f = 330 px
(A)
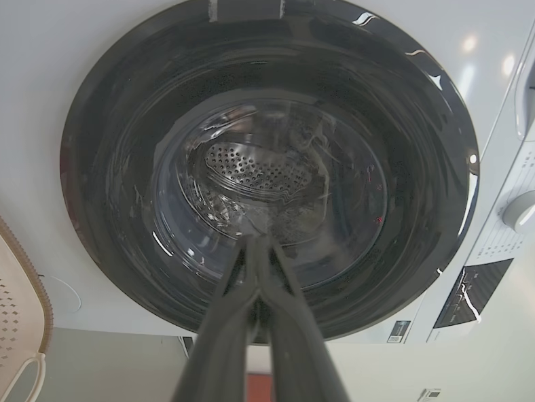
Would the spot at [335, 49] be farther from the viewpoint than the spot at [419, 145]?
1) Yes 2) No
2
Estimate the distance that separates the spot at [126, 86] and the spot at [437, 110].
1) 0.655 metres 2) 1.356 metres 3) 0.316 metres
3
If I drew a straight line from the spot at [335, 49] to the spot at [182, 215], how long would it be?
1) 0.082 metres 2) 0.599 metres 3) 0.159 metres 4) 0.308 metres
4
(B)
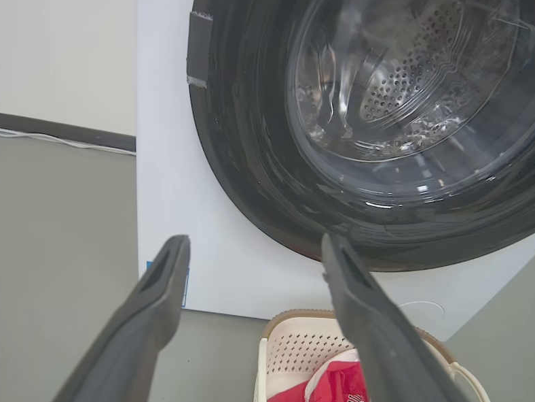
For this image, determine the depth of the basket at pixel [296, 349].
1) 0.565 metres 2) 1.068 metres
1
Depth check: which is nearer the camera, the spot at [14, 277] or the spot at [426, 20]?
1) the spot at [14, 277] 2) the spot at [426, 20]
2
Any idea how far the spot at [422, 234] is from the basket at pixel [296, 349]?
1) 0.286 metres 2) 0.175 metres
1
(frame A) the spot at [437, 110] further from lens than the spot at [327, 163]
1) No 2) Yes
1
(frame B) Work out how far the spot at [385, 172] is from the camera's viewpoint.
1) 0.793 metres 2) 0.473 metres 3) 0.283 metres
2
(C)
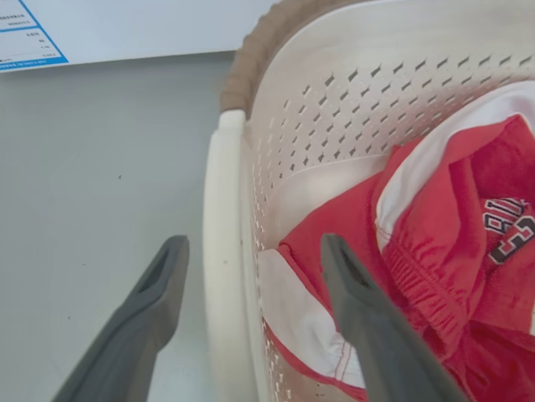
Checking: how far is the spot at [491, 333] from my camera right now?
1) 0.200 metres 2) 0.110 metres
1
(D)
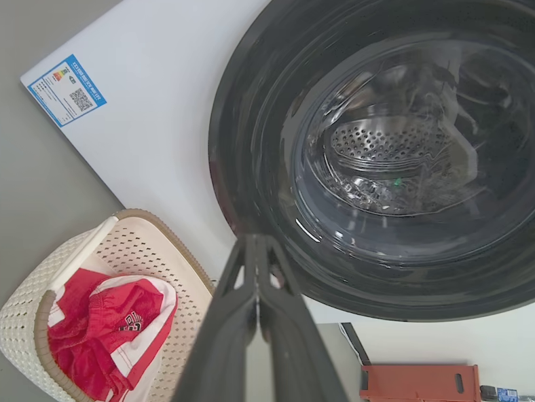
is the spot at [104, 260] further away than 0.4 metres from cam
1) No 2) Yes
2
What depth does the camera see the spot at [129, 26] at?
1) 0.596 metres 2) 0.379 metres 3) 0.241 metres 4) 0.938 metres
2
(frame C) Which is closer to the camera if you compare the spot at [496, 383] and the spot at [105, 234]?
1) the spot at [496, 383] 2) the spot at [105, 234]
1
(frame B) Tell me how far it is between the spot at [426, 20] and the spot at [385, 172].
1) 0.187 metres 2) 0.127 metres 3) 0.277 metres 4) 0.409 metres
1
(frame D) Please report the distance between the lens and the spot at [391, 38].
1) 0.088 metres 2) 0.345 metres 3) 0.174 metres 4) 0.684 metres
2
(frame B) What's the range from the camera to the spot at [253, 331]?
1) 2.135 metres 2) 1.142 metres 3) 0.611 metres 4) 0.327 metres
3
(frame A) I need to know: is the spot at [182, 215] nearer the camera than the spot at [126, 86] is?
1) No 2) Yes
1
